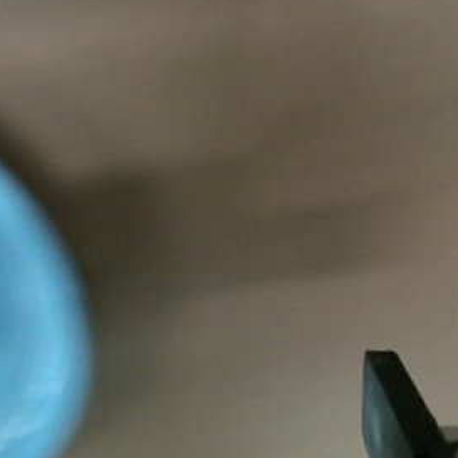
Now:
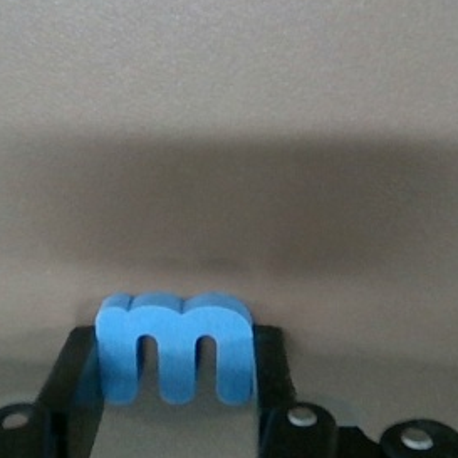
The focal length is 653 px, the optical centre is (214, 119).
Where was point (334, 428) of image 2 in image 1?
on the gripper
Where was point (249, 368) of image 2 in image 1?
on the gripper
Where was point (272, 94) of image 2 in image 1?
out of view
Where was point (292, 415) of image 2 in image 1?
on the gripper
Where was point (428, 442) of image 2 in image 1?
on the gripper
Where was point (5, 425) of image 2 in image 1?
on the gripper
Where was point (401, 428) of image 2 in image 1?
on the gripper
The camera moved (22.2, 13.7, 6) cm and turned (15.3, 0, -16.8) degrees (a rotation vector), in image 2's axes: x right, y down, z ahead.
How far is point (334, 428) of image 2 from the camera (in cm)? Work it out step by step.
In image 1: it moves with the camera, so can't triangulate
Estimated depth ~ 11.4 cm
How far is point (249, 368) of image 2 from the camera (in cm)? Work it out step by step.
In image 1: it moves with the camera, so can't triangulate
Estimated depth ~ 14.8 cm
